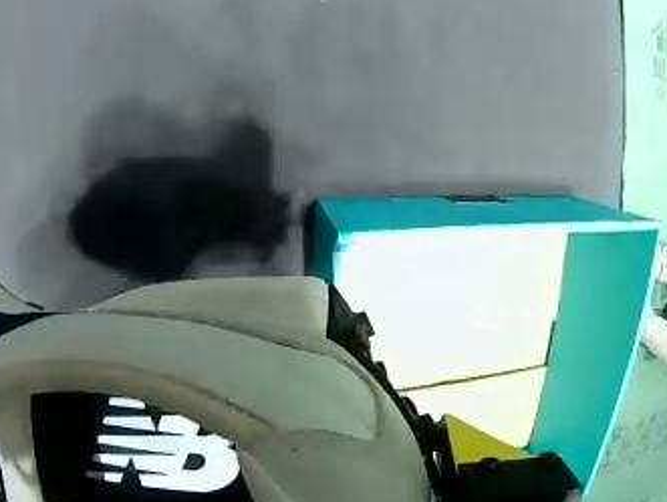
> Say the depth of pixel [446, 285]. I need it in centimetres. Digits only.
43.6
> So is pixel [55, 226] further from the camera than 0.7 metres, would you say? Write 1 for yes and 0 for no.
0
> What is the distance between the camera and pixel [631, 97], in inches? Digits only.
47.8
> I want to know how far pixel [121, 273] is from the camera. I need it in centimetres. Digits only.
39.3
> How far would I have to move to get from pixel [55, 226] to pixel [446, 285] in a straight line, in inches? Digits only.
16.3
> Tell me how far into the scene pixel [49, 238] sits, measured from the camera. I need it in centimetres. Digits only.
37.2
